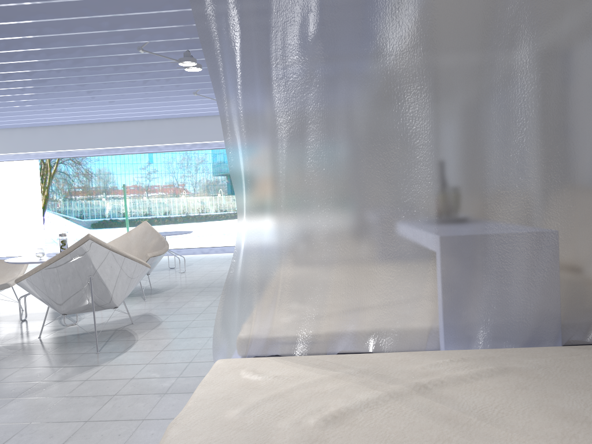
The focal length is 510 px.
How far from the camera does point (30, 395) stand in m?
2.56

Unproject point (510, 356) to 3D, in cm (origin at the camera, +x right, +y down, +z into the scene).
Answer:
(64, 40, 153)

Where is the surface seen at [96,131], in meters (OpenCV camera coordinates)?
(-3.55, -1.61, 9.15)

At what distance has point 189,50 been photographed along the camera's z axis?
16.8 ft

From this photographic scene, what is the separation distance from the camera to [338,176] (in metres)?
1.76

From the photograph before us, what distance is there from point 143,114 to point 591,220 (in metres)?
8.04

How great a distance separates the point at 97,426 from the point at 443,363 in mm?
1492

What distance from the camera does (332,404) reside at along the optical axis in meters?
1.22

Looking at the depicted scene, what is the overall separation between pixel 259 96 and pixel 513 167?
0.91 meters

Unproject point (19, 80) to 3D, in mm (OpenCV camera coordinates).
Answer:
(-3203, -1647, 5948)

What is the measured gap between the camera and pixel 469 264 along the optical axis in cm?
179

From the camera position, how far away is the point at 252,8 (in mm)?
1766

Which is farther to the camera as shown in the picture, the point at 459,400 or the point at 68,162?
the point at 68,162

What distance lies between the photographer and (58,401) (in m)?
2.46

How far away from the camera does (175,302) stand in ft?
15.8

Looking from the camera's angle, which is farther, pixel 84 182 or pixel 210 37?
pixel 84 182

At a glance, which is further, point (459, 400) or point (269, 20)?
point (269, 20)

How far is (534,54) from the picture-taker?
5.62 ft

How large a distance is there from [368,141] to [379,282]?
497 millimetres

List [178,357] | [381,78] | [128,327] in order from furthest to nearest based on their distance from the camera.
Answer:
[128,327]
[178,357]
[381,78]

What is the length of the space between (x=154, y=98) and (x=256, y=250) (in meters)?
6.47

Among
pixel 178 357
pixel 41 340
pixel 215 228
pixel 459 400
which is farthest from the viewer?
pixel 215 228

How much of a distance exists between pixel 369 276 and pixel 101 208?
10242mm
